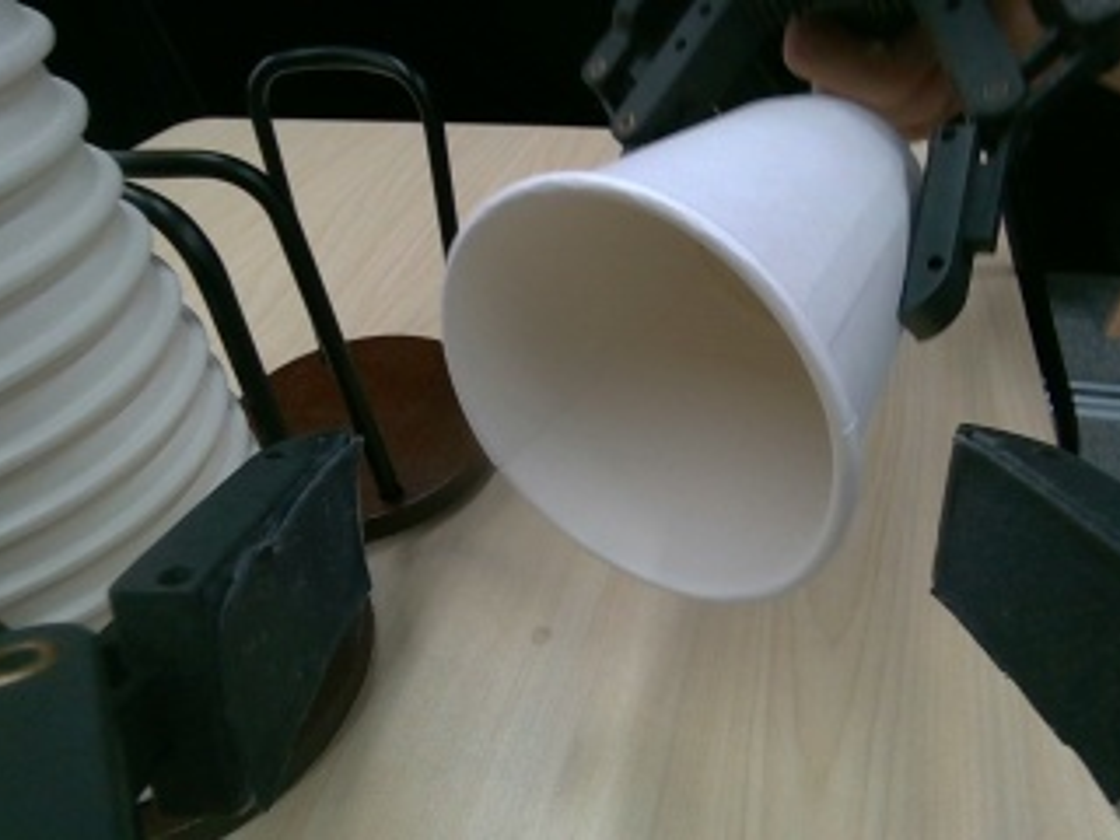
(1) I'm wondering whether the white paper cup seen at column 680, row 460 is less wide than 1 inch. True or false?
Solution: False.
